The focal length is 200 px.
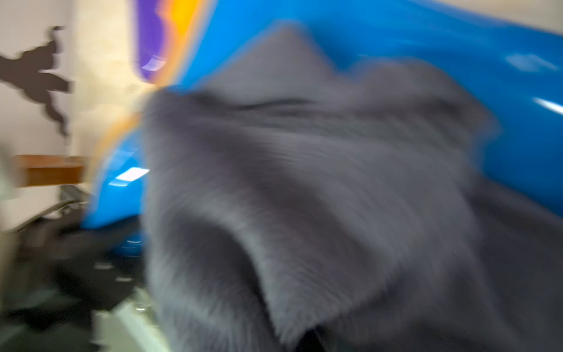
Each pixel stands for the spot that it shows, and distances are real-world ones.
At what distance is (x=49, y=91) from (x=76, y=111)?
0.091 m

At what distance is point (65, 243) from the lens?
13.2 cm

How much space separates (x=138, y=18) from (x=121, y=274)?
8.00 inches

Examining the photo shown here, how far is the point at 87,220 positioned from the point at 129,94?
23.6 centimetres

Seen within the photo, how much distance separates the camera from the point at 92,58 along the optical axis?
39.7 centimetres

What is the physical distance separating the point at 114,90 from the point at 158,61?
0.232 meters

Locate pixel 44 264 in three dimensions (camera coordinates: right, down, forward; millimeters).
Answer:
(-141, 55, 121)

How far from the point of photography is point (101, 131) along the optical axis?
369 mm

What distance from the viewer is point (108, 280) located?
148mm

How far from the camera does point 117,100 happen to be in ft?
1.080

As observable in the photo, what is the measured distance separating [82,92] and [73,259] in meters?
0.467

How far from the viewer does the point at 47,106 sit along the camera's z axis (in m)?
0.464

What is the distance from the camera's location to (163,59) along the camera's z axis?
0.584ft

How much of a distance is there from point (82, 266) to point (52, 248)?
0.85 inches

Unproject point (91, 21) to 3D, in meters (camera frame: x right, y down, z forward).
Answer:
(-0.373, -0.281, 0.400)

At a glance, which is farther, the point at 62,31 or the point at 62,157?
the point at 62,31

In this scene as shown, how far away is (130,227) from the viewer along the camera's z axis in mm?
149

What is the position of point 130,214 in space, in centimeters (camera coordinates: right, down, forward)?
(-10.5, 3.1, 14.4)

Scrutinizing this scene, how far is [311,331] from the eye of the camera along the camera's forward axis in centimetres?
7.2
